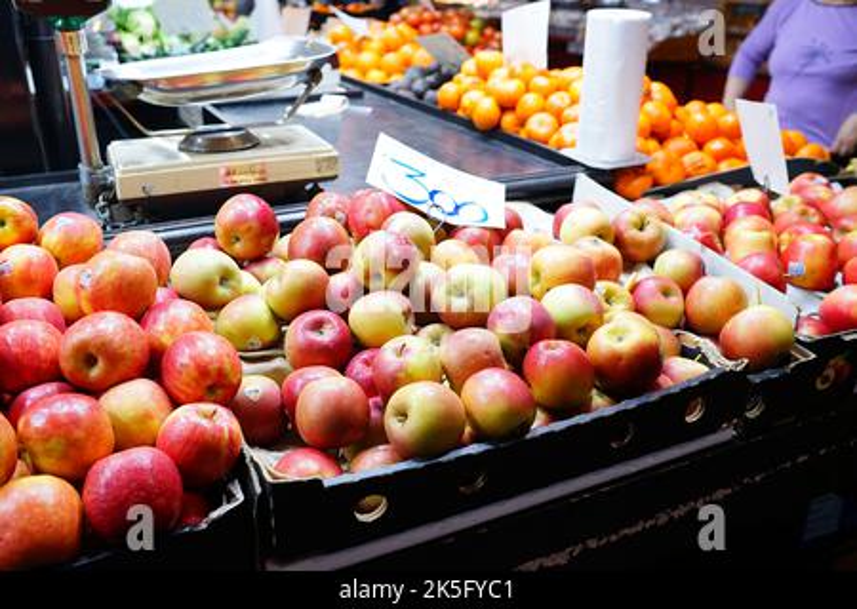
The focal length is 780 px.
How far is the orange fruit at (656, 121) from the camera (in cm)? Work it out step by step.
Edge pixels: (658, 101), (658, 138)
Real size ~ 11.9 cm
Size in the image = 138 - 101 = 37 px
Depth = focal length * real size / size in the image = 780 * 11.9 / 37 = 250.9 cm
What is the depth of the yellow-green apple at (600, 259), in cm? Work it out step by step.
Edge pixels: (590, 236), (617, 281)
Real size ~ 10.6 cm
Size in the image = sqrt((617 - 590)**2 + (281 - 236)**2) = 52 px
Depth = focal length * real size / size in the image = 780 * 10.6 / 52 = 159.0 cm
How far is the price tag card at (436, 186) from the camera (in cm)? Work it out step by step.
Edge pixels: (370, 159), (505, 218)
Real size ~ 30.9 cm
Size in the image = sqrt((505 - 370)**2 + (218 - 159)**2) = 147 px
Depth = focal length * real size / size in the image = 780 * 30.9 / 147 = 164.0 cm
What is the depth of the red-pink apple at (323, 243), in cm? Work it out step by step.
Edge pixels: (287, 243), (351, 242)
Real size ~ 11.8 cm
Size in the image = sqrt((351 - 287)**2 + (243 - 242)**2) = 64 px
Depth = focal length * real size / size in the image = 780 * 11.8 / 64 = 143.8 cm
